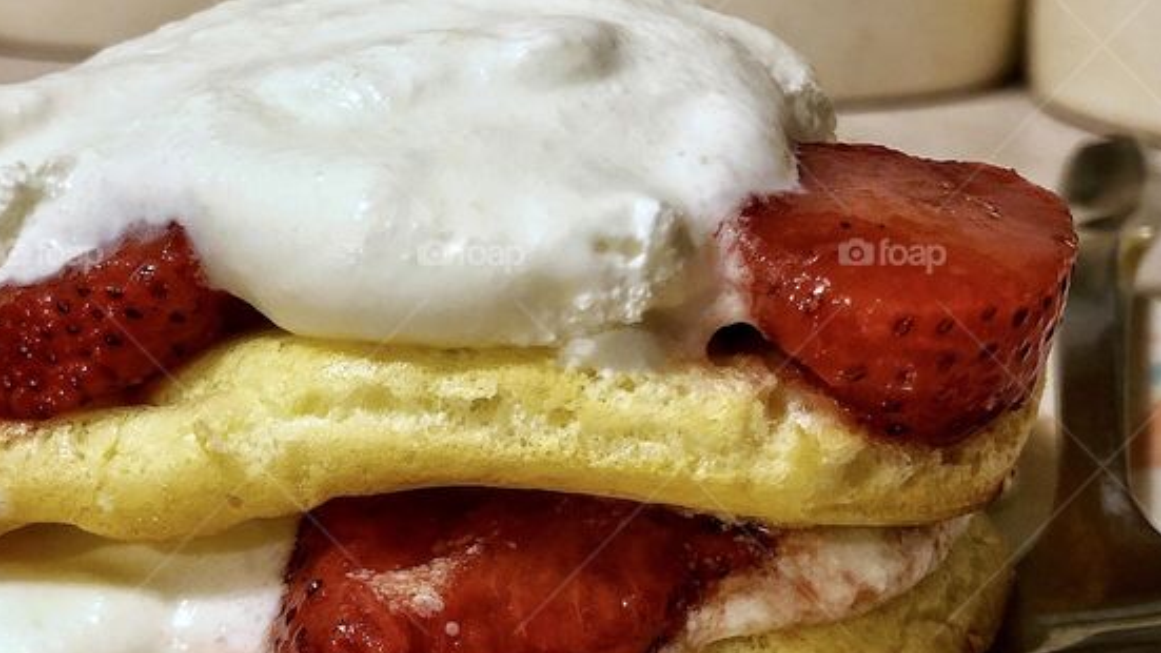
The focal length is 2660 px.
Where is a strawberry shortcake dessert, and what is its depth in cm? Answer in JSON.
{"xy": [418, 397], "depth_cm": 20.5}
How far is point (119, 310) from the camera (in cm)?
21.0
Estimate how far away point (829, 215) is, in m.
0.209
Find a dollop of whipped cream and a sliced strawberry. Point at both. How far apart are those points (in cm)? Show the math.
Dollop of whipped cream: pixel (317, 171), depth ≈ 20.6 cm
Sliced strawberry: pixel (483, 599), depth ≈ 20.8 cm
Gap across the image ≈ 3.6 cm
Depth gap = 20.8 − 20.6 = 0.2 cm
Distance = √(gap across the image² + depth gap²) = √(3.6² + 0.2²) = 3.6 cm
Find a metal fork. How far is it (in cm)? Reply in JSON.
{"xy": [1094, 538], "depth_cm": 22.9}
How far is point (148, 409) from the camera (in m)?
0.212
